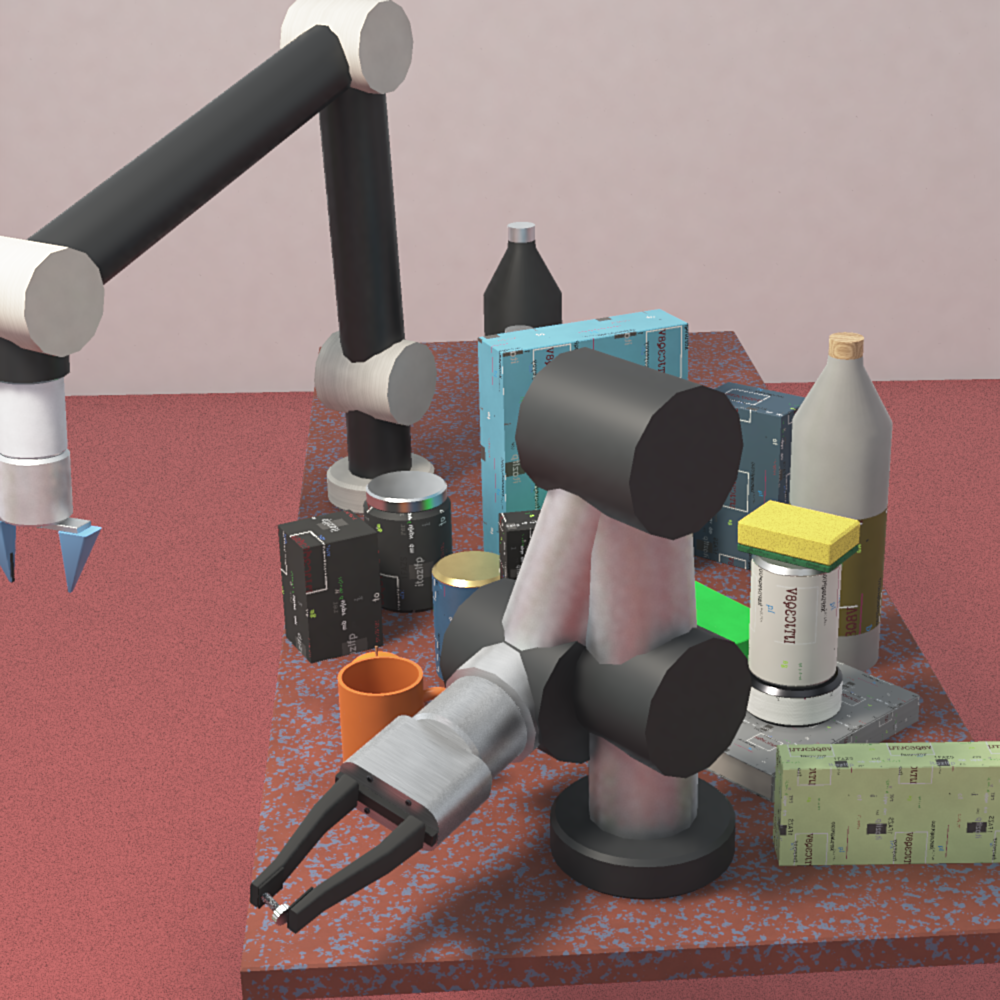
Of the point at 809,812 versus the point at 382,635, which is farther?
the point at 382,635

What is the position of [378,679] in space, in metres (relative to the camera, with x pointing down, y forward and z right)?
(0.148, 1.513, -0.100)

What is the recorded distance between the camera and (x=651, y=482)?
122.8cm

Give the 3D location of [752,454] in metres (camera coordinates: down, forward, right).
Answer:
(-0.046, 1.856, 0.256)

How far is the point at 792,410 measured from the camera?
6.032 ft

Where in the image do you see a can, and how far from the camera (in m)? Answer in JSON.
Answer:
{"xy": [793, 623], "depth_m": 1.512}

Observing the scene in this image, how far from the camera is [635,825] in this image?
4.505 ft

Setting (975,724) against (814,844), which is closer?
(814,844)

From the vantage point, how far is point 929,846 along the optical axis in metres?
1.394

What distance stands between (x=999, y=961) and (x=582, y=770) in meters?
0.376

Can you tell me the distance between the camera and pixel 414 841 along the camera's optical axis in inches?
49.32

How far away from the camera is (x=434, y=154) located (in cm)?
432.9

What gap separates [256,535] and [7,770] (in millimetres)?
957

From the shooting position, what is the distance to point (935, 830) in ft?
4.555

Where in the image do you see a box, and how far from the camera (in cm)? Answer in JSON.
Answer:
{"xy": [331, 585], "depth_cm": 171.3}

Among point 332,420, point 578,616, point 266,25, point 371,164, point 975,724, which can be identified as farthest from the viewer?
point 266,25

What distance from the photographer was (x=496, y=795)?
1.506 metres

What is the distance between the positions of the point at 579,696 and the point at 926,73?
3247 millimetres

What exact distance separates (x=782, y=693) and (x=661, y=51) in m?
2.954
